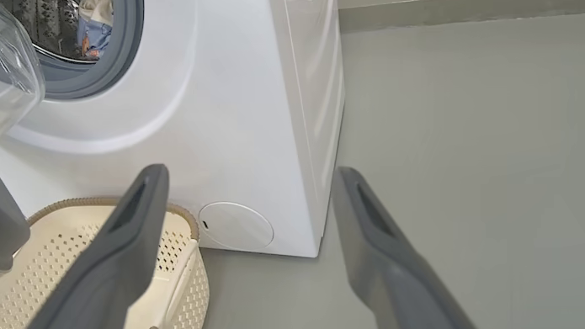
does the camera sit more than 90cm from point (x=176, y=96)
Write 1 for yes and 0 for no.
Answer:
0
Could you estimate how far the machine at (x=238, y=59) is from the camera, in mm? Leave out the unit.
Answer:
372
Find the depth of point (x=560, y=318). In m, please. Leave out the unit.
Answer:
0.482
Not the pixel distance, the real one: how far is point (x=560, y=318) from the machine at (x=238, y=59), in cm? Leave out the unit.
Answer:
42.7
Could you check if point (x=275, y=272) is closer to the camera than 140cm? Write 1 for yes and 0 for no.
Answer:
1
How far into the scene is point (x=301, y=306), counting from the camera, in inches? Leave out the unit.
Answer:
21.0
